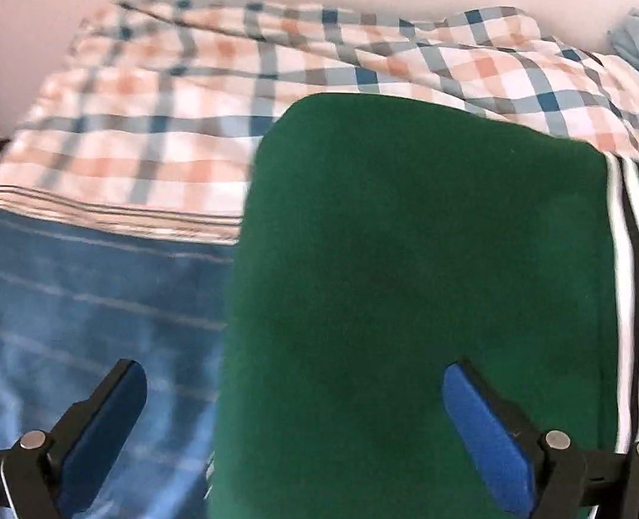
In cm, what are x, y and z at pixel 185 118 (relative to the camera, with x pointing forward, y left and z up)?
(42.7, 17.2, 18.4)

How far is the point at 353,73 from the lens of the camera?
0.502m

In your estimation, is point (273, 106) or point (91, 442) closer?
point (91, 442)

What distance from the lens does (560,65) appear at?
1.504 feet

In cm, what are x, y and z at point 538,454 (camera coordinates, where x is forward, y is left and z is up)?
(6.3, -5.1, -4.4)

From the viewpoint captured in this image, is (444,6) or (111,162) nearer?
(111,162)

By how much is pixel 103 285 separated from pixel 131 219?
10.8cm

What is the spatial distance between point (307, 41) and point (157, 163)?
336 millimetres

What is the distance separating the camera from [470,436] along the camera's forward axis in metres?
0.093

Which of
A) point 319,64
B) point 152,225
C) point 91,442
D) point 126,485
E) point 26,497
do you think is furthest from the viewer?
point 319,64

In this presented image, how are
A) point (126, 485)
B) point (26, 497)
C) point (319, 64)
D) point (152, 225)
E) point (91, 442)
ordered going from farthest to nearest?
1. point (319, 64)
2. point (152, 225)
3. point (126, 485)
4. point (91, 442)
5. point (26, 497)

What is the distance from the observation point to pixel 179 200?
1.251ft

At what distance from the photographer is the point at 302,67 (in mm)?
497

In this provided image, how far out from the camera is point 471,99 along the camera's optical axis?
50.6 centimetres

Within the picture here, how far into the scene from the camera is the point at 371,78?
50.3 cm

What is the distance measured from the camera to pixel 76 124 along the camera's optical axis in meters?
0.411

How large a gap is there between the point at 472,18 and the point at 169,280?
691 mm

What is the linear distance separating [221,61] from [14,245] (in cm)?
38.8

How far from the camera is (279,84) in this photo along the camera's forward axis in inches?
18.62

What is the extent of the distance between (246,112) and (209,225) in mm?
171

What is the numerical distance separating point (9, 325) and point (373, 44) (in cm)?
65.2

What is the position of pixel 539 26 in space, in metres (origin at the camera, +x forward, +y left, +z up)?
(0.544, -0.477, 0.479)

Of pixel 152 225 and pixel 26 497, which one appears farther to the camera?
pixel 152 225
